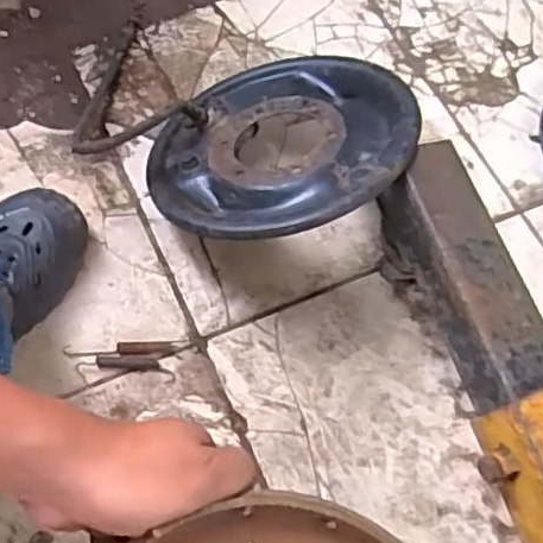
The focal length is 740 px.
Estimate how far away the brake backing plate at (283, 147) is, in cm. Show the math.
Endpoints: (148, 193), (418, 103)
Real size: about 28.9 cm
Apparent size = sqrt((418 - 148)^2 + (193 - 103)^2) = 285 px
Depth = focal length * real size / apparent size = 740 * 28.9 / 285 = 75.0 cm
